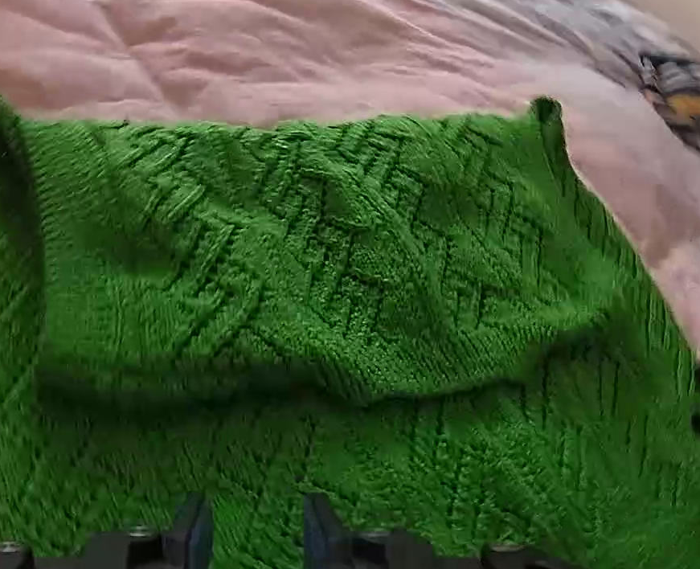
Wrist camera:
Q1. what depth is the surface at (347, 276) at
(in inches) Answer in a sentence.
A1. From the viewpoint of this photo, the surface at (347, 276) is 10.6 in away.

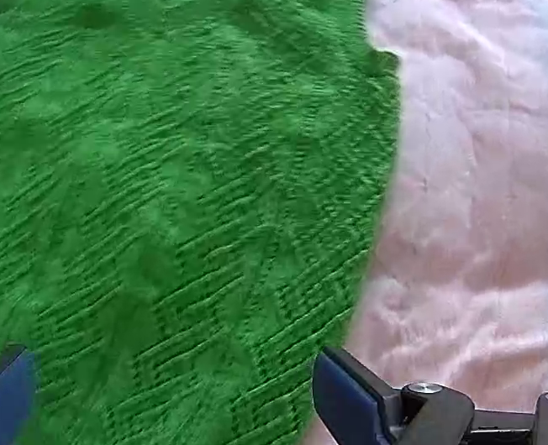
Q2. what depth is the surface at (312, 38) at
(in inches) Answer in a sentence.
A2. From the viewpoint of this photo, the surface at (312, 38) is 19.0 in away.

